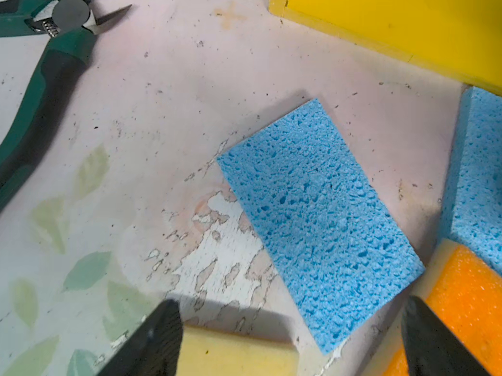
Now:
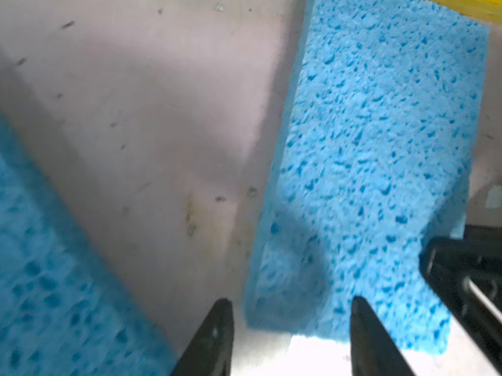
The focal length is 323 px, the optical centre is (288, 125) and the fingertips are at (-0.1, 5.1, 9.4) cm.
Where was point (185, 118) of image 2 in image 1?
[401, 142]
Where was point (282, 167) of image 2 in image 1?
[458, 186]
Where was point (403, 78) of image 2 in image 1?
out of view
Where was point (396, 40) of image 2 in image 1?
out of view
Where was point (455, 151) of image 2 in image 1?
out of view
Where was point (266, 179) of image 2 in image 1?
[446, 187]
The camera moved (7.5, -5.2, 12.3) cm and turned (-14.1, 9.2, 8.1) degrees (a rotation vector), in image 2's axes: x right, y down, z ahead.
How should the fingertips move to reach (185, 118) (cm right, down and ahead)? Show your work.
In image 1: (401, 142)
Lens distortion: small
With the camera's turn undone = (401, 142) rotated by (14.1, -9.2, -8.1) degrees = (343, 50)
Shift in x = 343 - 185 = 158 px
Pixels from centre = 343 - 288 = 55 px
Depth = (focal length * move right - pixels from centre * move ahead) / shift = (323 * 7.5 - 55 * 12.3) / 158 = (2422.5 - 676.5) / 158 = 1746 / 158 = 11.1 cm
Right of the camera = (x - centre x) * depth / focal length = (185 - 288) * 11.1 / 323 = -3.5 cm
Down from the camera = (y - centre y) * depth / focal length = (118 - 125) * 11.1 / 323 = -0.2 cm
From the fingertips = (right, down, depth) - fingertips = (-3.5, -0.2, 11.1) - (-0.1, 5.1, 9.4) = (-3.4, -5.3, 1.7) cm
Between the fingers? no
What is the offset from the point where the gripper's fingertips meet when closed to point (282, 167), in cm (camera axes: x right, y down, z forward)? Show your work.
In image 1: (458, 186)
Lens distortion: small
With the camera's turn undone = (458, 186) rotated by (14.1, -9.2, -8.1) degrees = (396, 85)
Shift in x = 396 - 282 = 114 px
Pixels from centre = 396 - 288 = 108 px
Depth = (focal length * move right - pixels from centre * move ahead) / shift = (323 * 7.5 - 108 * 12.3) / 114 = (2422.5 - 1328.4) / 114 = 1094.1 / 114 = 9.6 cm
Right of the camera = (x - centre x) * depth / focal length = (282 - 288) * 9.6 / 323 = -0.2 cm
Down from the camera = (y - centre y) * depth / focal length = (167 - 125) * 9.6 / 323 = 1.2 cm
From the fingertips = (right, down, depth) - fingertips = (-0.2, 1.2, 9.6) - (-0.1, 5.1, 9.4) = (-0.1, -3.9, 0.2) cm
Between the fingers? no
